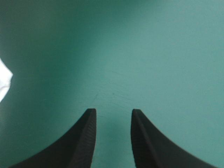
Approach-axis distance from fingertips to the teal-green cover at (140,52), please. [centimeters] 29.3 cm
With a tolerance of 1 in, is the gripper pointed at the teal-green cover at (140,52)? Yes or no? no
